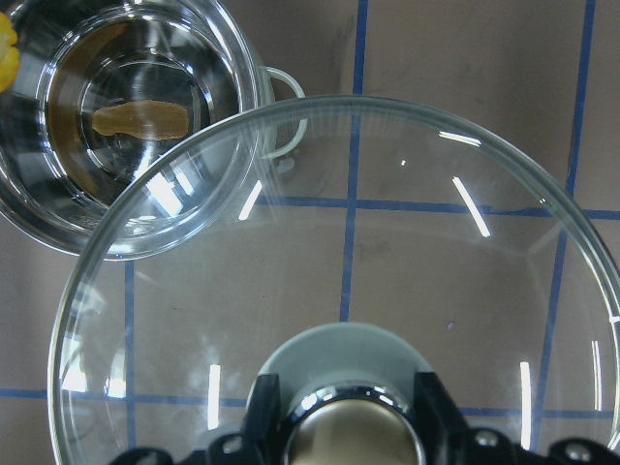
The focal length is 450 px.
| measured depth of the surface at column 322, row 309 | 0.50 metres. |
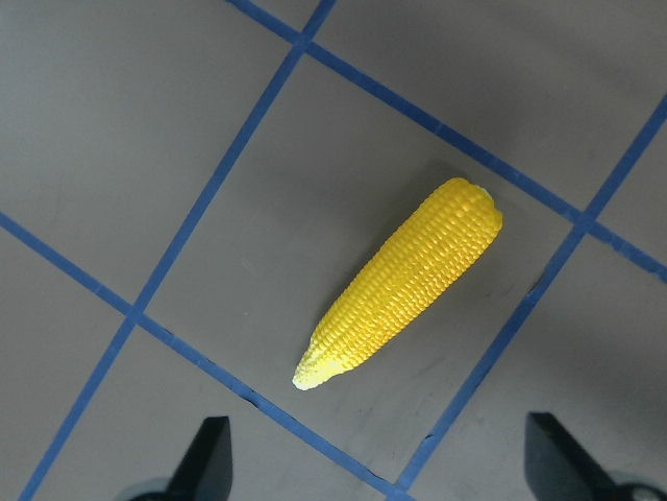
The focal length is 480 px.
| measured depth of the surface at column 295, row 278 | 0.36 metres. |
